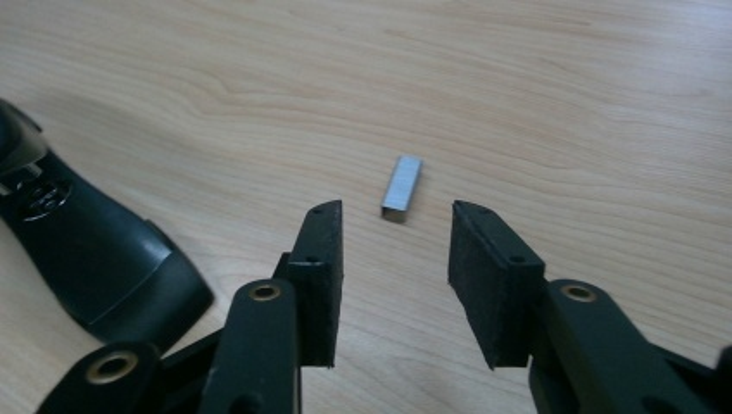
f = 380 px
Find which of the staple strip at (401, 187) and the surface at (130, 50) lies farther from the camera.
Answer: surface at (130, 50)
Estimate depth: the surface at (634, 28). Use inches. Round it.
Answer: 11
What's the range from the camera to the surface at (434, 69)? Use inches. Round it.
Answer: 10
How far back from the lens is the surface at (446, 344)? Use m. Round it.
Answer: 0.15
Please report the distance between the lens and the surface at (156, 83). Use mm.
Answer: 272
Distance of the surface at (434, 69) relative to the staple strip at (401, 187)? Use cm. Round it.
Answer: 11
